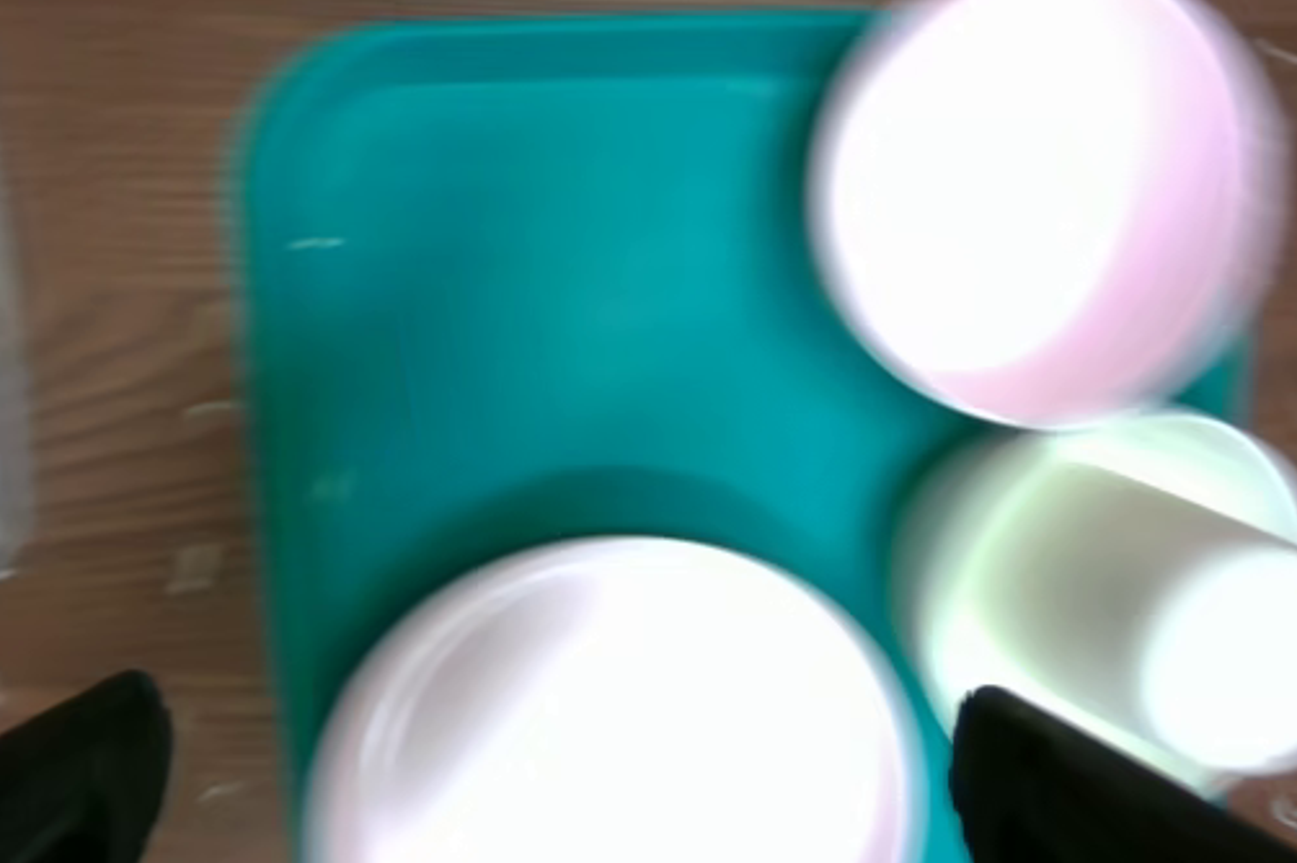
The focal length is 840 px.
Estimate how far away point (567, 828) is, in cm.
27.2
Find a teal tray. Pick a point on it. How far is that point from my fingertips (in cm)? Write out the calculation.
Where the fingertips would meet: pixel (554, 718), depth: about 9.5 cm
Teal tray: pixel (556, 357), depth: about 26.1 cm
Forward = object depth - fingertip depth = 26.1 - 9.5 = 16.6 cm
Right of the fingertips: about -0.1 cm
Down from the fingertips: about -5.3 cm
Distance = sqrt(forward^2 + right^2 + down^2) = sqrt(16.6^2 + (-0.1)^2 + (-5.3)^2) = 17.4 cm
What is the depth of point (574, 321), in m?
0.260
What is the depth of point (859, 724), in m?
0.268
